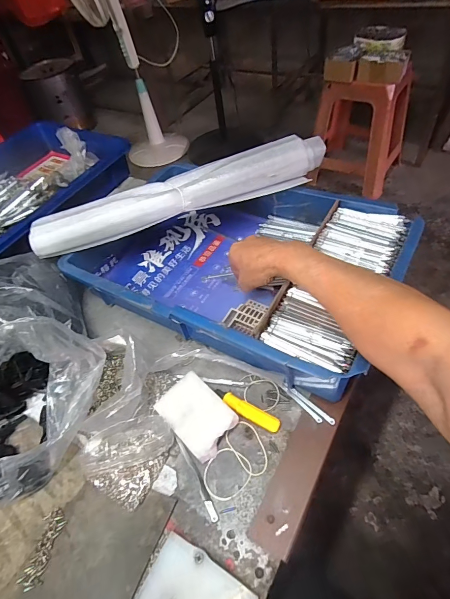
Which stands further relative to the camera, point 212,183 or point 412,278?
point 412,278

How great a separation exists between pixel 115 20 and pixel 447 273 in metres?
1.657

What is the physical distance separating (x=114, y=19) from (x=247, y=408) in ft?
5.670

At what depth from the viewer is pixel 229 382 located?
0.422 metres

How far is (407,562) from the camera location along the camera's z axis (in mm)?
761

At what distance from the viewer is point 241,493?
1.150ft

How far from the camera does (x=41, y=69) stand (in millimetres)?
1830

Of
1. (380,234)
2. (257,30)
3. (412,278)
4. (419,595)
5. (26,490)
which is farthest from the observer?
(257,30)

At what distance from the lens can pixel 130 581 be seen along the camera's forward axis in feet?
1.028

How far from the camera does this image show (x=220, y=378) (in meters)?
0.437

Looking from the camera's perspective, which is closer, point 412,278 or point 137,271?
point 137,271

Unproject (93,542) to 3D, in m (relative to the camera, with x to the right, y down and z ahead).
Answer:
(-0.128, 0.236, 0.340)

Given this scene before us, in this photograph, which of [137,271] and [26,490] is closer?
[26,490]

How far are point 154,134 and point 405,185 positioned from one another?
49.53 inches

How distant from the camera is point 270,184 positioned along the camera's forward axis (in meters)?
0.512

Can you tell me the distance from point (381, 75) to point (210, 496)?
143.7 centimetres

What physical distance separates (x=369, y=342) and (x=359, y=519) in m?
0.764

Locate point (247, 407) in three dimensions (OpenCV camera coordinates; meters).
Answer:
(0.025, 0.122, 0.395)

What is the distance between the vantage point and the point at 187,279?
0.544 m

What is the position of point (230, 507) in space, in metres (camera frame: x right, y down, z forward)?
(0.005, 0.204, 0.343)

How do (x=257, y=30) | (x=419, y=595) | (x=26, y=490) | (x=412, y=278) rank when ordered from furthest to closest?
(x=257, y=30)
(x=412, y=278)
(x=419, y=595)
(x=26, y=490)

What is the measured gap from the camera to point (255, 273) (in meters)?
0.412

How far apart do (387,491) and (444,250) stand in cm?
91.7
